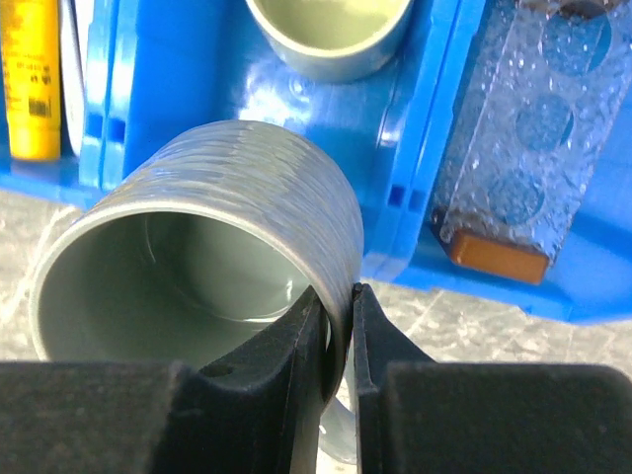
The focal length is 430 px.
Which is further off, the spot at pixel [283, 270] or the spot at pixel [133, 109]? spot at pixel [133, 109]
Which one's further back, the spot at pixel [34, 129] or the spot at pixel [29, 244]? spot at pixel [29, 244]
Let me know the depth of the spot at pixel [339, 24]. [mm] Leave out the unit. 291
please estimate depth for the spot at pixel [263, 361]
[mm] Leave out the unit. 79
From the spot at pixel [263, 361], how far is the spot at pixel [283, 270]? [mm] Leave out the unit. 109
